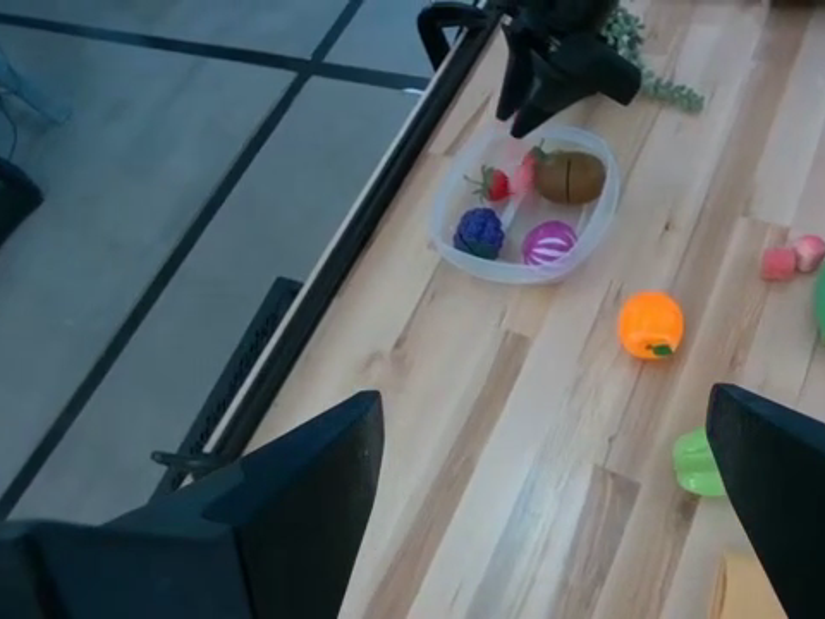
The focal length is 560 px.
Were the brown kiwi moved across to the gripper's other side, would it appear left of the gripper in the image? Yes.
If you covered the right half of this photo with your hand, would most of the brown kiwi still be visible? No.
